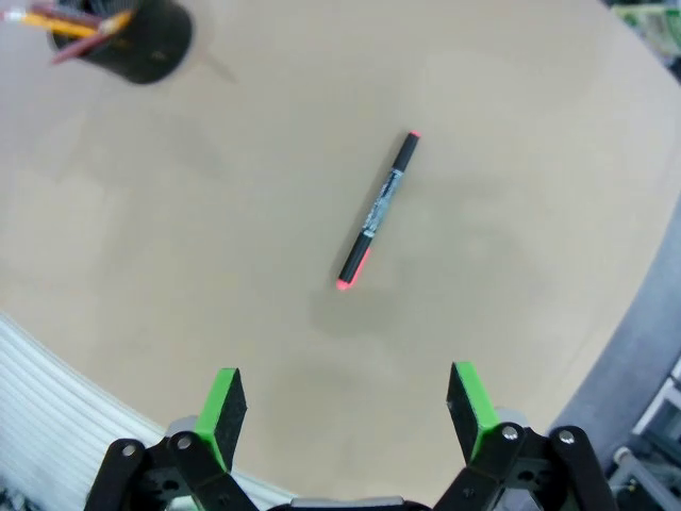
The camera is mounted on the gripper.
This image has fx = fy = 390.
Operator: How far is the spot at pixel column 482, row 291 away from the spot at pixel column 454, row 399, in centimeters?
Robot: 20.8 centimeters
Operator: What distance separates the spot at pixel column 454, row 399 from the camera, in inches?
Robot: 5.0 inches
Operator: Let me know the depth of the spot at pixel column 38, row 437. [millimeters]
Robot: 390 millimeters
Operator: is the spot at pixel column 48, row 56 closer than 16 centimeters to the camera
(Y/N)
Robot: N
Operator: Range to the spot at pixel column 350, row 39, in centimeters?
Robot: 27.4 centimeters
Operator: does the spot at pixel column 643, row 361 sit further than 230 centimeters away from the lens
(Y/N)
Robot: N
